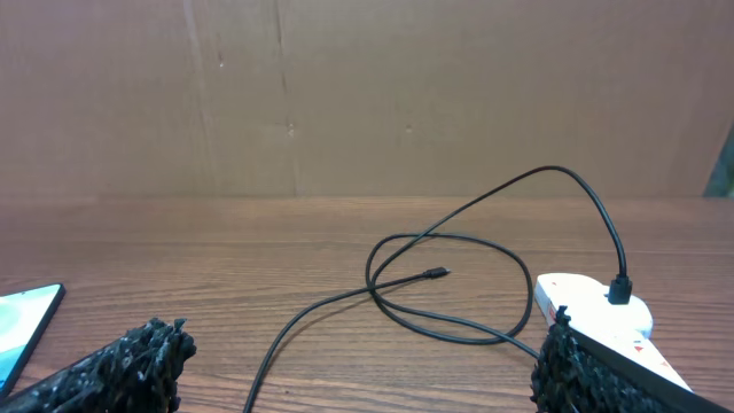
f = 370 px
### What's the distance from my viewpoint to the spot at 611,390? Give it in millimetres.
69mm

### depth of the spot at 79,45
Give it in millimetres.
587mm

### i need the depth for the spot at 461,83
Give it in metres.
0.560m

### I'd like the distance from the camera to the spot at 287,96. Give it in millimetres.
591mm

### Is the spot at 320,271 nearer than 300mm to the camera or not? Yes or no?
no

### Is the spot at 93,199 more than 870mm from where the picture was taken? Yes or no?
no

